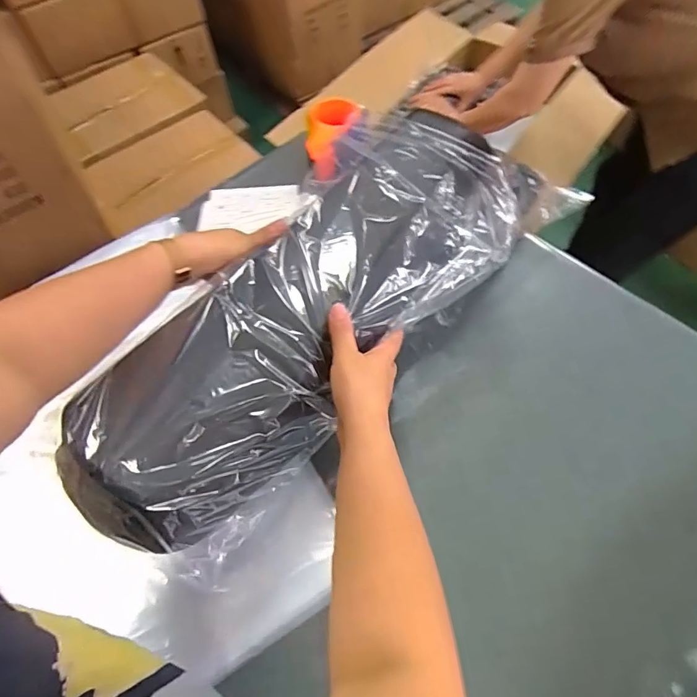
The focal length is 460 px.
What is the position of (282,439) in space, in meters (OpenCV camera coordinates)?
(-0.059, 0.082, 0.418)

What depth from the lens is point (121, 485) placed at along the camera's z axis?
36.6cm

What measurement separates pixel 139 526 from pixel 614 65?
1.040m

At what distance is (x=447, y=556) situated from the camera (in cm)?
51.8

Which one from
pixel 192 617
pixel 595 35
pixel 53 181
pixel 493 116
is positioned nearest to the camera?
pixel 192 617

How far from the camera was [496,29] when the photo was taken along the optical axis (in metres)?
1.376

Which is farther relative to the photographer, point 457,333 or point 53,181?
point 53,181

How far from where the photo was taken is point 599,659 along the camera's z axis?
57.6 cm

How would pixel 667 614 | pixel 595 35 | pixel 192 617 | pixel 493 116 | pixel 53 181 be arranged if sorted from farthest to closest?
pixel 53 181 → pixel 493 116 → pixel 595 35 → pixel 667 614 → pixel 192 617

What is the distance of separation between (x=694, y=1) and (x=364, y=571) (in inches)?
36.64

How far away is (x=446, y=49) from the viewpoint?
3.988 ft

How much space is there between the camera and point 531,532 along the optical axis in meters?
0.497

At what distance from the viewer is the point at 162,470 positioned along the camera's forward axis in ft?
1.224

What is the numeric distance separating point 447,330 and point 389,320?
0.232m

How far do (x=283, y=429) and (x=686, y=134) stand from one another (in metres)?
0.919

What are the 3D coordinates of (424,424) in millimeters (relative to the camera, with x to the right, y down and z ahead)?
(93, 94, 568)

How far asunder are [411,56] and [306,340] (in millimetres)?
1080

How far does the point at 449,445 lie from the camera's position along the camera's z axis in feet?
1.801

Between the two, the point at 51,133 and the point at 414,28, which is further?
the point at 414,28

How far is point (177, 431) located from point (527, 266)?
1.795 ft

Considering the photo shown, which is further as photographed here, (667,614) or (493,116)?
(493,116)

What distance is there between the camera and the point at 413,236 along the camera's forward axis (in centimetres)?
48.3

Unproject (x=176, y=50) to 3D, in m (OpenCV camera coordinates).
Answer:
(-0.556, -0.965, 1.500)
